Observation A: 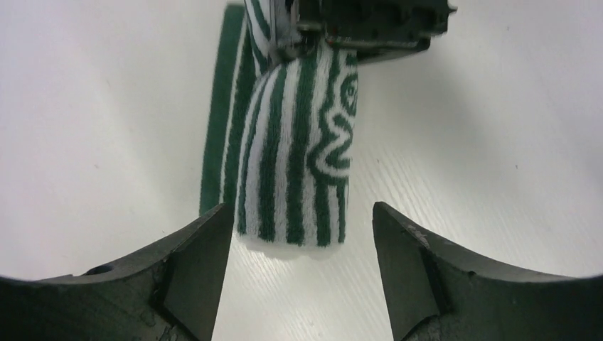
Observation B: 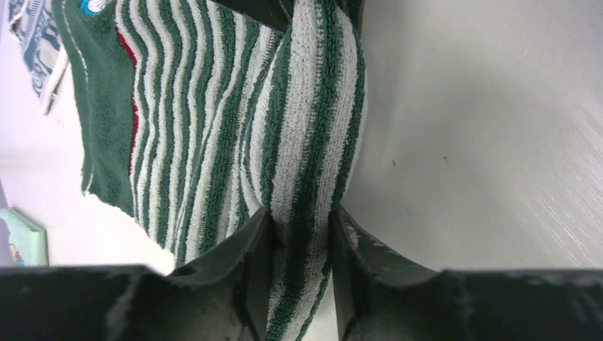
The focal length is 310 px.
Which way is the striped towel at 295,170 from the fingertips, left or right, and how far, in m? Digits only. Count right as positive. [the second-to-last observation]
-0.005
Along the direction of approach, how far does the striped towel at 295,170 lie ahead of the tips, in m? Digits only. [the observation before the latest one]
0.052
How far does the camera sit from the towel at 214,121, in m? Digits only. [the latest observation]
0.160
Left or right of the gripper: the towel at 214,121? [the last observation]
left
